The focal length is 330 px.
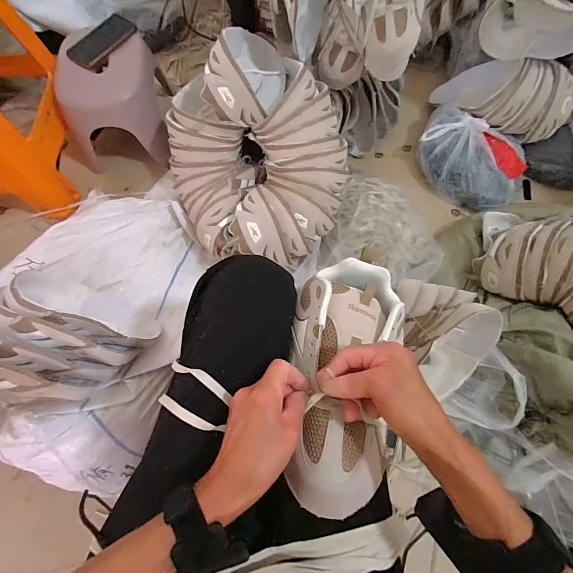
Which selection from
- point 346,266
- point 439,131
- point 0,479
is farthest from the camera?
point 439,131

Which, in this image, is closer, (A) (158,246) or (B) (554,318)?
(B) (554,318)

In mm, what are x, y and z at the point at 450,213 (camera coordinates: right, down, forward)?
(411, -182, 829)

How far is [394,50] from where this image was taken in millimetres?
630

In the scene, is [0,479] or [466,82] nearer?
[0,479]

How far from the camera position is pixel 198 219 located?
2.249 feet

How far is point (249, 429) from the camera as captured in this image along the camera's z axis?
0.254 meters

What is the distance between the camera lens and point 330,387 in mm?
282

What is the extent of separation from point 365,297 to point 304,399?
122 millimetres

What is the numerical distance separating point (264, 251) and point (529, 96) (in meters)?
0.688

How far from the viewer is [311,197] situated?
2.112 ft

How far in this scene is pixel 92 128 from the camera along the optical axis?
82.2 centimetres

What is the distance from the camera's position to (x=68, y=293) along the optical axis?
625 mm

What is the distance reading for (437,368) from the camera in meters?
0.643

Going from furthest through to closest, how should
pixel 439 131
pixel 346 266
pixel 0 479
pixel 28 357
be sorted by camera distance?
pixel 439 131
pixel 0 479
pixel 28 357
pixel 346 266

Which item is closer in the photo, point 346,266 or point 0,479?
point 346,266

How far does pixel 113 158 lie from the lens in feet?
2.868

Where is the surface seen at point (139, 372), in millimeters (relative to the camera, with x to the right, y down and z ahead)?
(-267, 155, 599)

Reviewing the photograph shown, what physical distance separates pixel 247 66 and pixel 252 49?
0.041 m

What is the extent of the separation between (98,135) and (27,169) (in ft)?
0.599

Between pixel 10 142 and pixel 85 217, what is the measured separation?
22.6 cm

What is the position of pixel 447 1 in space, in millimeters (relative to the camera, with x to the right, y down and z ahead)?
(414, -731, 848)

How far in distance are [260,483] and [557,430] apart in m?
0.550
